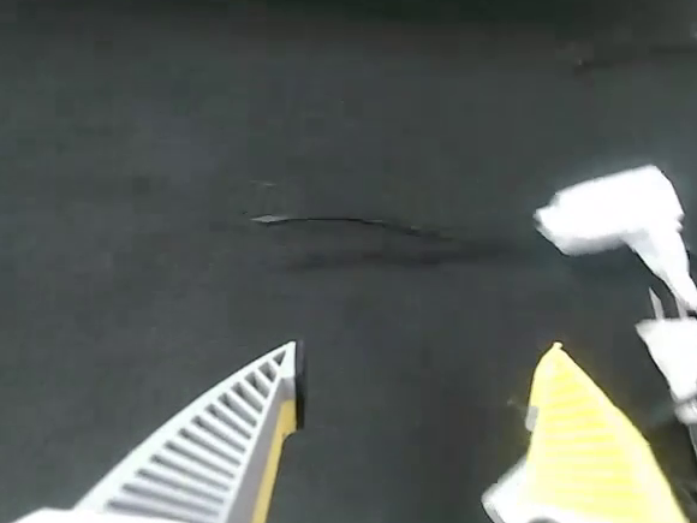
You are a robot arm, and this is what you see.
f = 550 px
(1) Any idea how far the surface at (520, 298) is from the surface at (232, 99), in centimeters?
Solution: 17.3 cm or so.
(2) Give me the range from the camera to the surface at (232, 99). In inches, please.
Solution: I'd estimate 11.1 in.
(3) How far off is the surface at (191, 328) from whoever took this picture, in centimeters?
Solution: It's roughly 23.2 cm from the lens.
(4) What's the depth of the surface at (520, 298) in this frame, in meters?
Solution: The camera is 0.249 m from the surface at (520, 298).
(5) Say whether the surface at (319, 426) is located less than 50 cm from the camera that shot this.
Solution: Yes
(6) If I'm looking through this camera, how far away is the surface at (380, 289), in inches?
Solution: Somewhere near 9.7 in.
